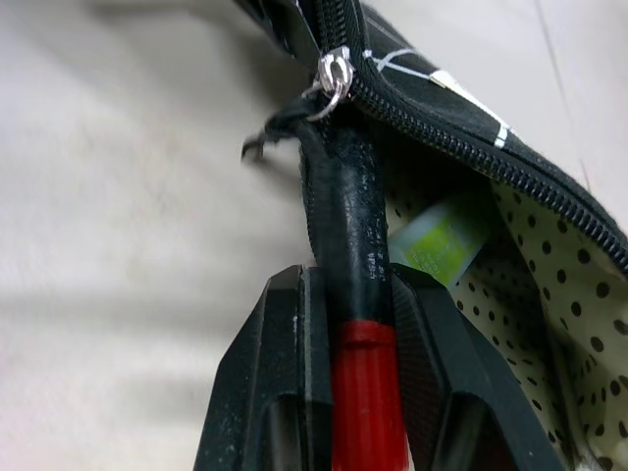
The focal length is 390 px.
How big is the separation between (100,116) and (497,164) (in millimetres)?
145

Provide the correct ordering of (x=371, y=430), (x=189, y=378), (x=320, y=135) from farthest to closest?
(x=189, y=378) > (x=320, y=135) > (x=371, y=430)

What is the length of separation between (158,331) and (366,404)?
0.089 metres

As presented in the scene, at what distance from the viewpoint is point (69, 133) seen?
146mm

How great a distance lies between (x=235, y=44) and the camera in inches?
7.26

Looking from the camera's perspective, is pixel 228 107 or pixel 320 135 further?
pixel 228 107

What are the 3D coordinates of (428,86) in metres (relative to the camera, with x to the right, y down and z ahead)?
(0.031, -0.038, 0.100)

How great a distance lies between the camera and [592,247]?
8.9 centimetres

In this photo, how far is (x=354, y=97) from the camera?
3.39 inches

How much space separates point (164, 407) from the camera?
129 mm

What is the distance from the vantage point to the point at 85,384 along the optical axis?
123 millimetres

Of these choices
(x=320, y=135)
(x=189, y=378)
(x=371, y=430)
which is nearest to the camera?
(x=371, y=430)

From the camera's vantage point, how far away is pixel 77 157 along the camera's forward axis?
144 millimetres

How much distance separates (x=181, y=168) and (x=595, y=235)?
0.139m

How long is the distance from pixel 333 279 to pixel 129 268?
88 millimetres

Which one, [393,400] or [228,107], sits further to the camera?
[228,107]

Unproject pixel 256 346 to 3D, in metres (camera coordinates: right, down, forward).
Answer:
(-0.009, 0.019, 0.066)

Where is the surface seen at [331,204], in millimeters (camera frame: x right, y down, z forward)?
(5, -7, 91)

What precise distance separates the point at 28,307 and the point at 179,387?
0.055 meters

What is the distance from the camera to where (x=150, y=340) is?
134 millimetres

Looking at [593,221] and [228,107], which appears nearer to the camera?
[593,221]

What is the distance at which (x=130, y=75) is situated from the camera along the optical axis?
0.532ft
